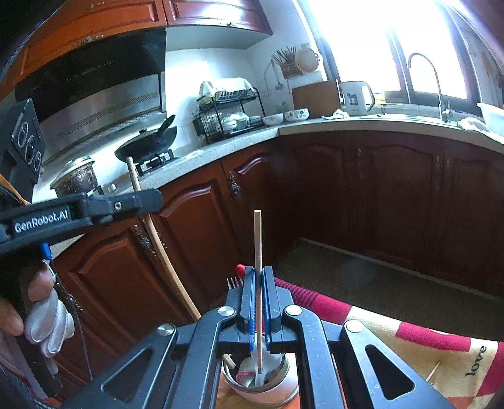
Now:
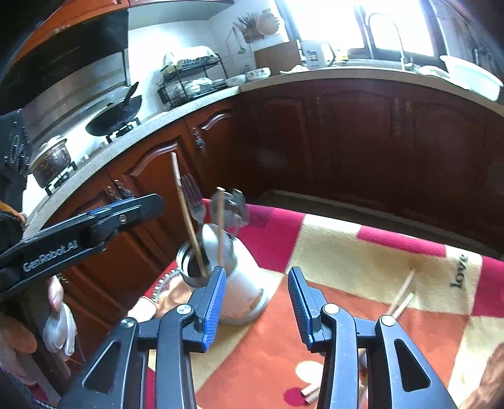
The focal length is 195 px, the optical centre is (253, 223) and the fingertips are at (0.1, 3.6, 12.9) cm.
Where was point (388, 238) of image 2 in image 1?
[423, 336]
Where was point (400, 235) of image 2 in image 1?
[434, 331]
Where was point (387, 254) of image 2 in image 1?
[419, 351]
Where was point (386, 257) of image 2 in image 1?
[418, 354]
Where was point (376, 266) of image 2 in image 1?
[406, 361]
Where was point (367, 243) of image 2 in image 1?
[404, 341]
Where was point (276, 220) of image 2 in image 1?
[319, 308]
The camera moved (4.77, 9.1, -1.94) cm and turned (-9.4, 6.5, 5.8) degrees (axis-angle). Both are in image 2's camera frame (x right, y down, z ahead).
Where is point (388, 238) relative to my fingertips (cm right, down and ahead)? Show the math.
Match in image 1: (423, 336)
Lens distortion: too large to triangulate
Depth ≈ 23.9 cm
Right of the camera ≈ 20.1 cm
Down from the camera ≈ 2.2 cm
Offset = (right, down, depth) - fingertips = (20.1, 2.2, 23.9) - (0.1, 3.6, 12.9) = (20.0, -1.4, 11.0) cm
Between the fingers? no
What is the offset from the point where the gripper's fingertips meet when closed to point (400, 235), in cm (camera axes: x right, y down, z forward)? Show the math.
Match in image 1: (434, 331)
Lens distortion: too large to triangulate
Depth ≈ 23.5 cm
Right of the camera ≈ 22.4 cm
Down from the camera ≈ 1.8 cm
Offset = (right, down, depth) - fingertips = (22.4, 1.8, 23.5) - (0.1, 3.6, 12.9) = (22.3, -1.8, 10.6) cm
Between the fingers? no
